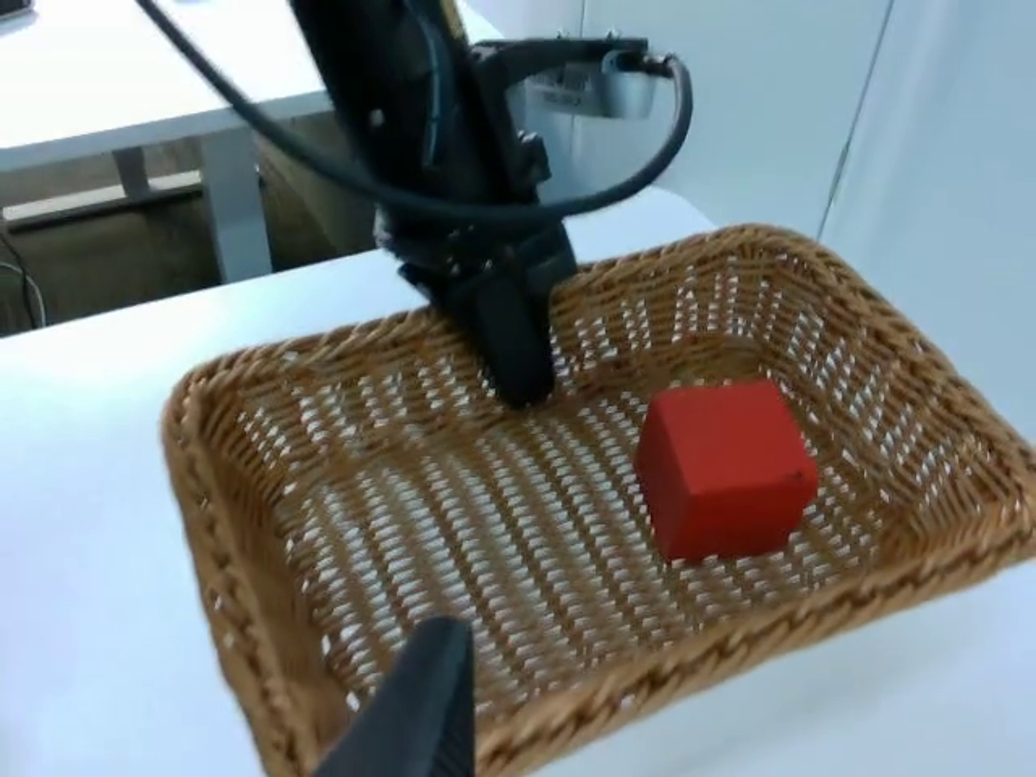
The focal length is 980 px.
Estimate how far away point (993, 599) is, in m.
0.640
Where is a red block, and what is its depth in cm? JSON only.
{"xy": [729, 476], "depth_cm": 37.6}
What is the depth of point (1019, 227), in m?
0.660
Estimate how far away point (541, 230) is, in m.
0.359
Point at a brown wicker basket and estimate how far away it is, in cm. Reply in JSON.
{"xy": [314, 441], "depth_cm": 44.2}
